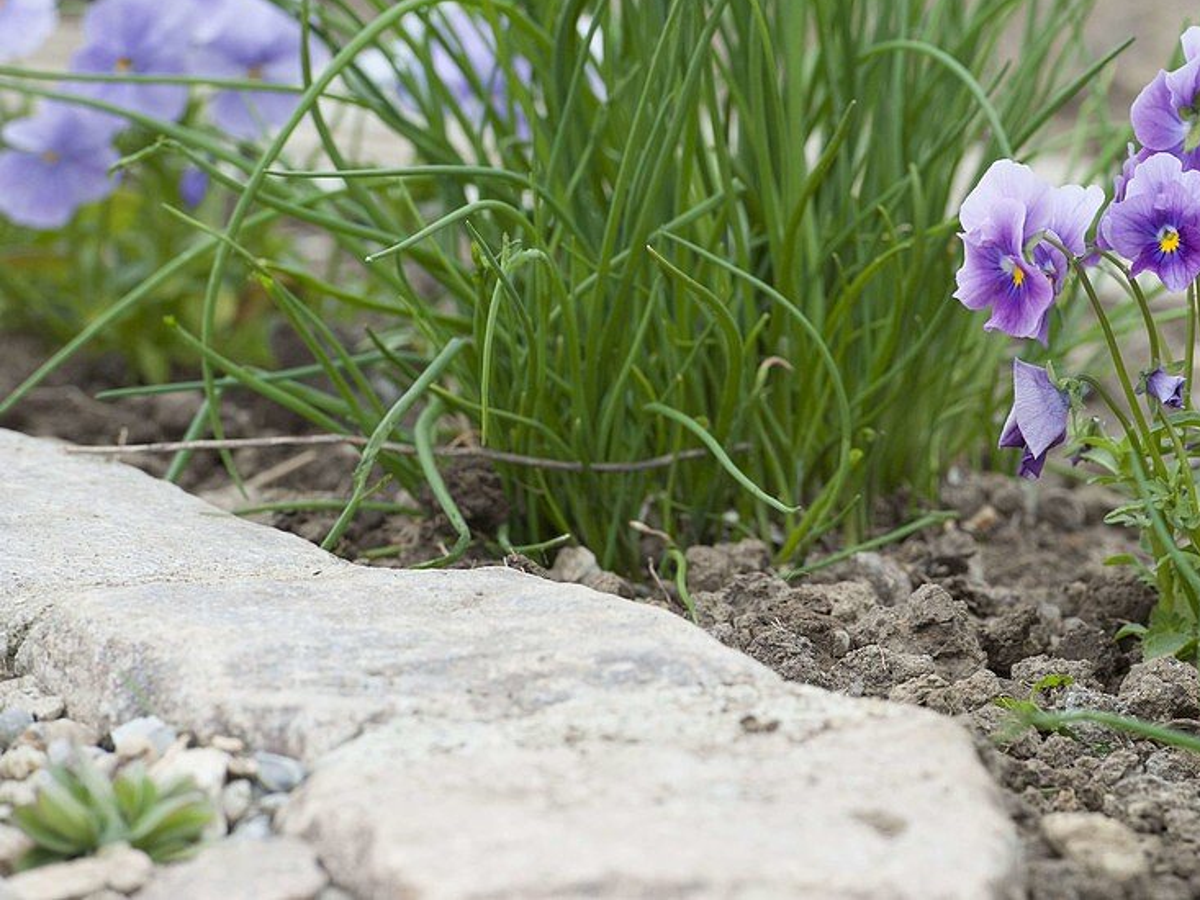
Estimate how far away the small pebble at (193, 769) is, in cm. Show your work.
Edge pixels: (154, 762), (225, 784)
True size: about 2.0 cm
Size in the image = sqrt((225 - 154)^2 + (784 - 762)^2) = 74 px
Focal length: about 6500 px
Depth = focal length * true size / size in the image = 6500 * 2.0 / 74 = 175.7 cm
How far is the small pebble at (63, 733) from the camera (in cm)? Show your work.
Edge pixels: (17, 739), (100, 737)
True size: about 2.3 cm
Size in the image = sqrt((100 - 17)^2 + (739 - 737)^2) = 83 px
Depth = focal length * true size / size in the image = 6500 * 2.3 / 83 = 180.1 cm
